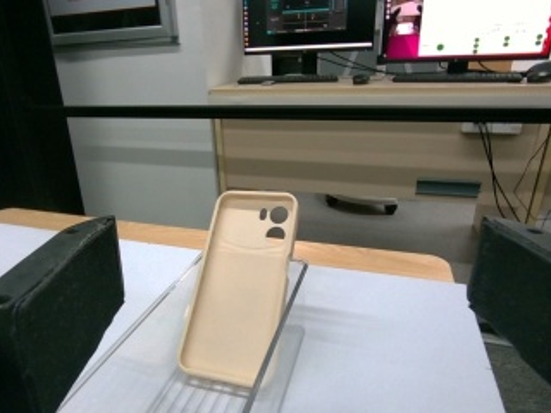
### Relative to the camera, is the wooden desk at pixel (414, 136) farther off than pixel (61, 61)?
no

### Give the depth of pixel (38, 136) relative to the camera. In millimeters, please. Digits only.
1468

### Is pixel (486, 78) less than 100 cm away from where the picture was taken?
no

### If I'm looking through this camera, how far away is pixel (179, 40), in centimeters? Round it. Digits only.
142

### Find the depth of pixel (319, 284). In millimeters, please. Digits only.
419

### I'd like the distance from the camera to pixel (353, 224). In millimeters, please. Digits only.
1983

